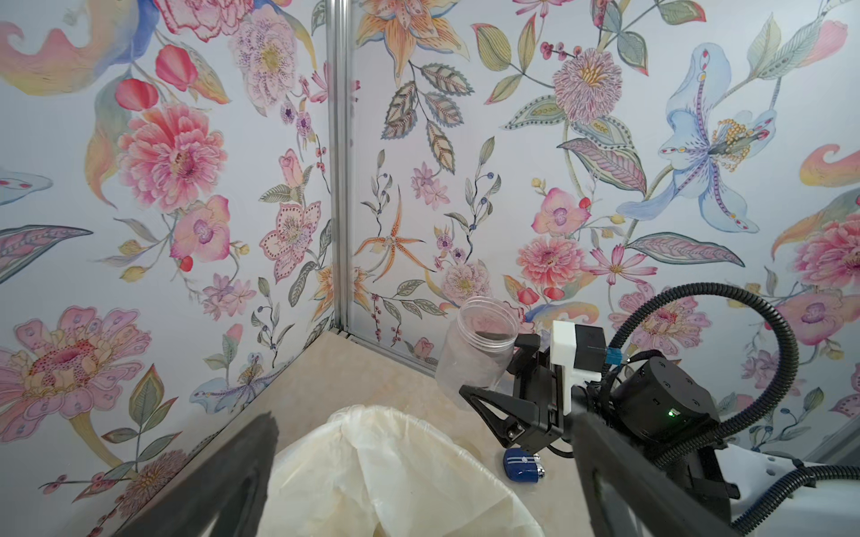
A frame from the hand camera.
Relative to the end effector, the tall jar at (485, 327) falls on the right.
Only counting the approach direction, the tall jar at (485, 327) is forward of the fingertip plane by 0.21 meters.
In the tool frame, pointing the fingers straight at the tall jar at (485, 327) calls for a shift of 0.07 meters right and 0.12 meters down.
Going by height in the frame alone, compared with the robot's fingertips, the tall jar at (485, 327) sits higher.
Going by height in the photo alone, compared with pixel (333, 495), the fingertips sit higher.
